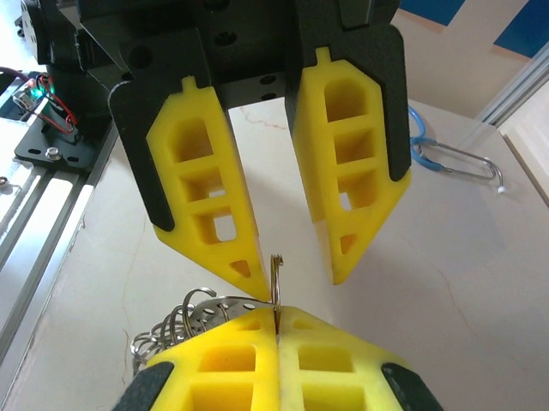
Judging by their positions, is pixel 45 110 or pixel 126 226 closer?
pixel 126 226

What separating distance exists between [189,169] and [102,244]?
256mm

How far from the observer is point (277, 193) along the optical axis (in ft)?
1.341

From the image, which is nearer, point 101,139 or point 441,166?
point 101,139

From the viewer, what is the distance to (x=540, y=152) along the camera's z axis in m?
0.664

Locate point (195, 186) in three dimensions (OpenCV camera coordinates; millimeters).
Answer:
(-22, -6, 97)

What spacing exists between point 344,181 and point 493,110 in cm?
84.1

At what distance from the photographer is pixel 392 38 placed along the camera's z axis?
0.086 metres

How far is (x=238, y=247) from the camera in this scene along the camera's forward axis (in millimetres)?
93

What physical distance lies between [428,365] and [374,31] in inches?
13.55

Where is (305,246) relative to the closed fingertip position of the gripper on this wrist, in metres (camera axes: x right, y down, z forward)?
(0.035, 0.011, 0.280)

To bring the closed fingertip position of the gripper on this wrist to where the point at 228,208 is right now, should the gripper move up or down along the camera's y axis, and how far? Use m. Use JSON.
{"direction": "up", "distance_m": 0.033}

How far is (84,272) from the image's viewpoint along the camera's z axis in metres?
0.284

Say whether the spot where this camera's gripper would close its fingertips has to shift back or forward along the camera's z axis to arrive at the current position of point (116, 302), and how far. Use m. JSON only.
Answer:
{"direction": "forward", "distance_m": 0.183}

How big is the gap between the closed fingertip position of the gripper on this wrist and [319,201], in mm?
38

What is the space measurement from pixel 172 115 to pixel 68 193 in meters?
0.293

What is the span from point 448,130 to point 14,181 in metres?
0.684

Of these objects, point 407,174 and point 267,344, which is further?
point 407,174

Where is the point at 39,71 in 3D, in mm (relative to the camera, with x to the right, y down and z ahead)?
(-287, -165, 409)

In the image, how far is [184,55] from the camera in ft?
0.281

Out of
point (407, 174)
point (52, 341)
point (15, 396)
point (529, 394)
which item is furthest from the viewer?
point (529, 394)

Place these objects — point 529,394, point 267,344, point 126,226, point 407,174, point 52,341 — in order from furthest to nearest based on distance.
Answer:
point 529,394
point 126,226
point 52,341
point 407,174
point 267,344

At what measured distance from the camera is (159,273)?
0.304 m

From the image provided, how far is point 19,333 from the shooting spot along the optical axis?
244mm

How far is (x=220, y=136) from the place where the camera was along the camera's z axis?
8.7 centimetres

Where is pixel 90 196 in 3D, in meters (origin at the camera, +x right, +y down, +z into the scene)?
(-0.179, -0.009, 0.329)

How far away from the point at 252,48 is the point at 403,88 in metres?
0.048
